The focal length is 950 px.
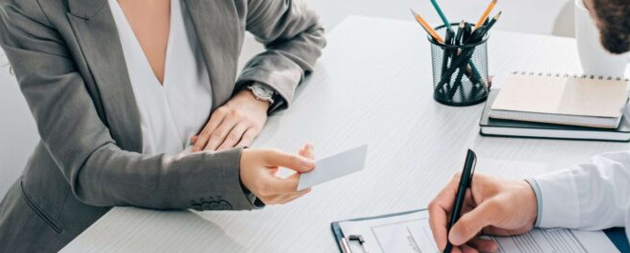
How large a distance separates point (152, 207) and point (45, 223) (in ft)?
0.90

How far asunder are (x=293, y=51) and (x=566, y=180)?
0.61 meters

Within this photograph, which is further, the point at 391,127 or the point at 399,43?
the point at 399,43

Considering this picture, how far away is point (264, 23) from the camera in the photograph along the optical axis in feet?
5.36

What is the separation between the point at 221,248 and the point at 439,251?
10.3 inches

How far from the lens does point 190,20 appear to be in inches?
59.5

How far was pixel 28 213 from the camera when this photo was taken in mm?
1446

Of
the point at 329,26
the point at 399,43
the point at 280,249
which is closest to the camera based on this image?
the point at 280,249

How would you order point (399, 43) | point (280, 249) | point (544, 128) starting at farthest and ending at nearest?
1. point (399, 43)
2. point (544, 128)
3. point (280, 249)

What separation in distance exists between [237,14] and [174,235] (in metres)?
0.47

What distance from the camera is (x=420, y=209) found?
1207 millimetres

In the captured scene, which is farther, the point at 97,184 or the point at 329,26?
the point at 329,26

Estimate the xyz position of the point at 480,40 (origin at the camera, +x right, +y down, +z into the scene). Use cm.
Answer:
(25, -13, 145)

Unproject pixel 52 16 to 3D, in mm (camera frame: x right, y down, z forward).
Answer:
(-369, -155, 1362)

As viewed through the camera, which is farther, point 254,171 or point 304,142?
point 304,142

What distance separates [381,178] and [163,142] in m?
0.38

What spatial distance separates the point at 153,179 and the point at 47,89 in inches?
8.5

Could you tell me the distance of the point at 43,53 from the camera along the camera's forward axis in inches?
52.9

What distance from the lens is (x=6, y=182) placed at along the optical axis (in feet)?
5.06

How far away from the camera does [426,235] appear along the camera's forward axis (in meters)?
1.15

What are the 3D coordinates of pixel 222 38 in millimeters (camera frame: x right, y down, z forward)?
(-146, -139, 1514)

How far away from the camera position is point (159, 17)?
59.0 inches

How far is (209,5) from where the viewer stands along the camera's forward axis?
150cm
